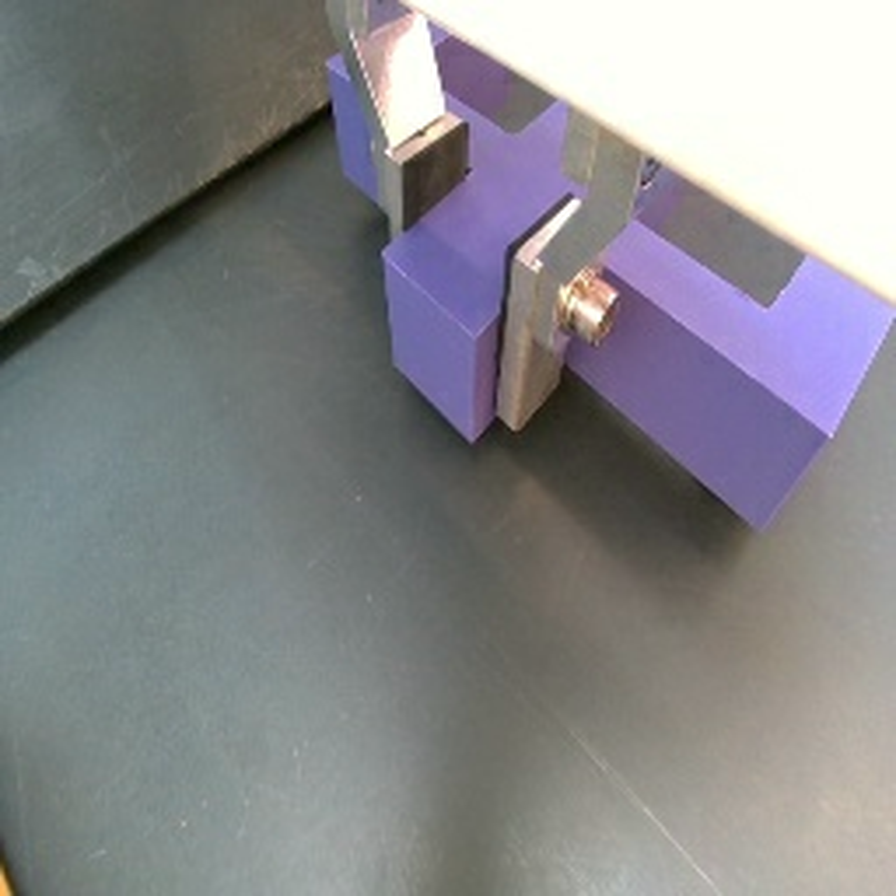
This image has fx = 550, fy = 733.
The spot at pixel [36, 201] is 24 mm above the table.
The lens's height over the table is 125 mm.
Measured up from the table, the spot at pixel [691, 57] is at 93 mm.
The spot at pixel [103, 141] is 26 mm above the table.
